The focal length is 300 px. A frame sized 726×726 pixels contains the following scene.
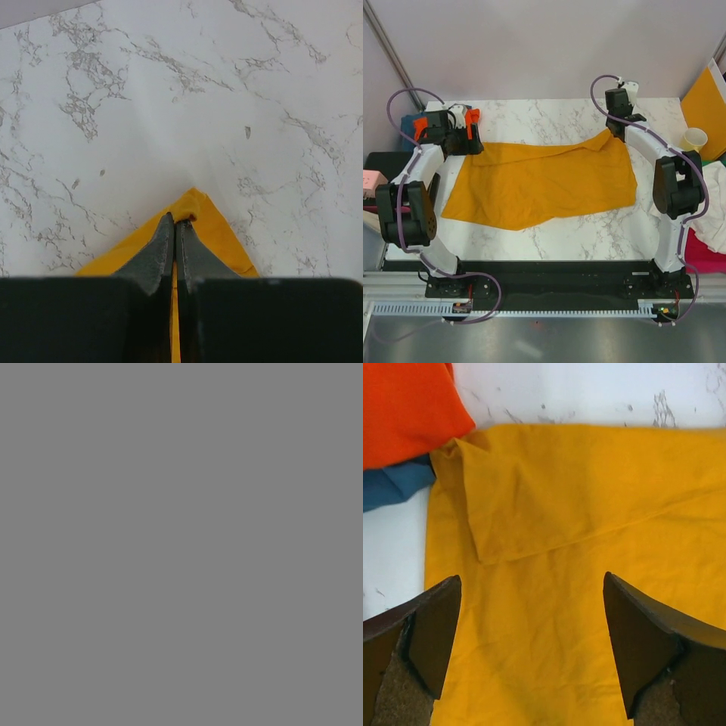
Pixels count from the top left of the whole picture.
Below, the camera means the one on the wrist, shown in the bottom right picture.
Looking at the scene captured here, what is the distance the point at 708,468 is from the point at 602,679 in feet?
0.727

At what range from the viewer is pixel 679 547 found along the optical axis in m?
0.285

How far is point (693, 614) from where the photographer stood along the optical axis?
0.968ft

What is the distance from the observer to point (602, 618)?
273 millimetres

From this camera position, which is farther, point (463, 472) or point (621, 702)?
point (621, 702)

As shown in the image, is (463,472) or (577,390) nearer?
(463,472)

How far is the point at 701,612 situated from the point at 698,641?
26.1 cm

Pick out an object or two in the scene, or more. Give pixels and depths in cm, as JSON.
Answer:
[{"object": "orange t-shirt", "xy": [363, 416], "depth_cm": 17.4}]

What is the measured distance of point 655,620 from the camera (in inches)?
3.58

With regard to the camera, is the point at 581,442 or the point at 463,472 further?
the point at 581,442

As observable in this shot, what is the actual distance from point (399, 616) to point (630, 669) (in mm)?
84

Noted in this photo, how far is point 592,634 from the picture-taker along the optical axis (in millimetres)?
273

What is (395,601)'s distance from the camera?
0.235m

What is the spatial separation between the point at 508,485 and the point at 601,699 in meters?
0.217

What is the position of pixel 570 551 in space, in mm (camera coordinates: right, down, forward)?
(22, 6, 261)

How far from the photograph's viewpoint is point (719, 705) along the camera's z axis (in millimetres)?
63

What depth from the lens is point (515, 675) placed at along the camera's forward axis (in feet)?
0.848

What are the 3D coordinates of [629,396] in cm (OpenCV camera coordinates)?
(7.5, -13.2, 26.5)
